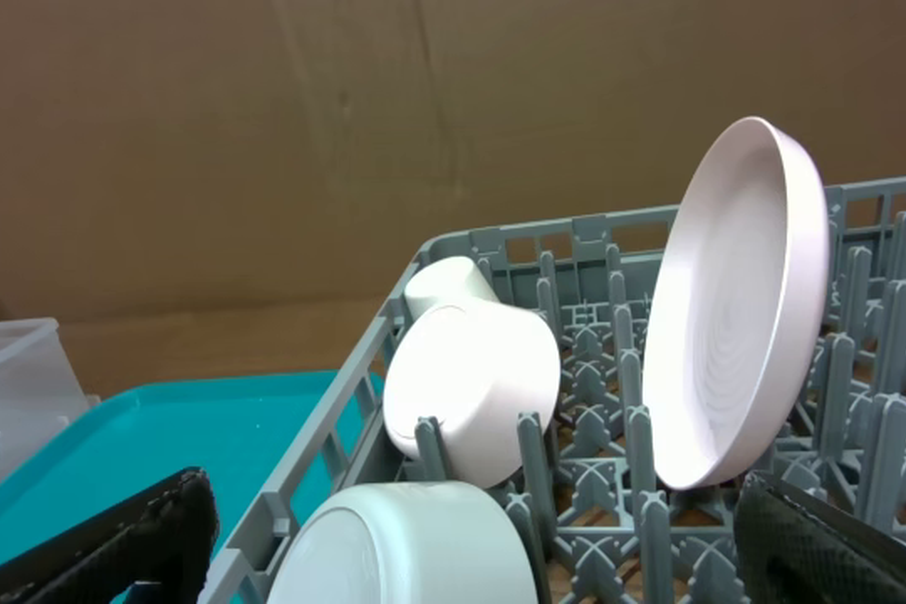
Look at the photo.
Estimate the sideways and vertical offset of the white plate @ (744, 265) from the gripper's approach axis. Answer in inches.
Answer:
Move 5.3 in to the right and 1.1 in down.
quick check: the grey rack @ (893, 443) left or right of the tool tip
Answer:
Right for the grey rack @ (893, 443).
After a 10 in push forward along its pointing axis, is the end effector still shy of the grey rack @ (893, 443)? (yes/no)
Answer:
no
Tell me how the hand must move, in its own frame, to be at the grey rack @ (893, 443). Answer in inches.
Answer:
The hand-frame displacement from the fingertips to the grey rack @ (893, 443) is 7.5 in to the right, 3.6 in down and 5.0 in forward.
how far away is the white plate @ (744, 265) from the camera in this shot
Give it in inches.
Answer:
Looks like 10.8 in.
